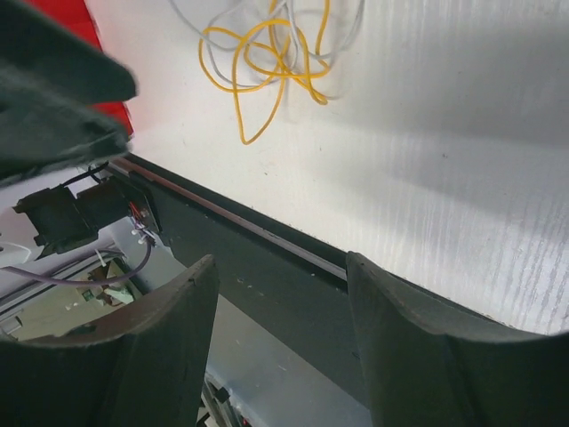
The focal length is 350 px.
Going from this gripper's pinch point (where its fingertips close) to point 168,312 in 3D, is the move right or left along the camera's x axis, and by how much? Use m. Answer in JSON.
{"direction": "left", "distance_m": 0.027}

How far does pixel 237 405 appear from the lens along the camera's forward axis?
72.9 centimetres

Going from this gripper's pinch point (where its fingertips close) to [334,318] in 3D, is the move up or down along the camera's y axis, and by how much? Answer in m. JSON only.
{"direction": "down", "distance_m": 0.063}

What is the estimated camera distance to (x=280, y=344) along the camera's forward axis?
1.263ft

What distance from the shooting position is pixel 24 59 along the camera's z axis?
0.443 ft

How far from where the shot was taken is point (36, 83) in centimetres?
10.2

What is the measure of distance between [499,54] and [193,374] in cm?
14.8

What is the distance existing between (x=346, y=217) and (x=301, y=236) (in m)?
0.06

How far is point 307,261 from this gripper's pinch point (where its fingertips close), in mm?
133

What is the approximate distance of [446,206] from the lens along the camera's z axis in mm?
164

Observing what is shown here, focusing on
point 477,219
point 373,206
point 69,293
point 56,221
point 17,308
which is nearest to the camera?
point 477,219

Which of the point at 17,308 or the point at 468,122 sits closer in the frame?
the point at 468,122

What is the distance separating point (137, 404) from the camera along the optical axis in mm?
66

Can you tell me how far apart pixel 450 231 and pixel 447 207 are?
13mm

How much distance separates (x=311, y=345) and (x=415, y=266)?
0.17m

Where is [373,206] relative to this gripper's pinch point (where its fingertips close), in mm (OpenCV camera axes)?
(52, -24, 48)

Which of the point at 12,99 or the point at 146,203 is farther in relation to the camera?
the point at 146,203

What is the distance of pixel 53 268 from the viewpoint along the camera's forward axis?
2.598ft

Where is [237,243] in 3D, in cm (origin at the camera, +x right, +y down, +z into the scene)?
(-4.7, 2.5, 34.3)

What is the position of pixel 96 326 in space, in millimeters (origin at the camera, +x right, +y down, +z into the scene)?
(-41, 24, 75)

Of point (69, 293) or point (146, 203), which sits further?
point (69, 293)

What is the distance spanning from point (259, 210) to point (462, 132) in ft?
0.58

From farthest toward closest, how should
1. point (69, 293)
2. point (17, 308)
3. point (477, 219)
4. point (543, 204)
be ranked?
point (69, 293) → point (17, 308) → point (477, 219) → point (543, 204)

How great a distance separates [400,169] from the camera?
172mm

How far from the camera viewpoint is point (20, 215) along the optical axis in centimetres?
43.2

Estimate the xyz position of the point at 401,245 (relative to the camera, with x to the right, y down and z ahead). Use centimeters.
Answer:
(6.6, 1.5, 19.6)
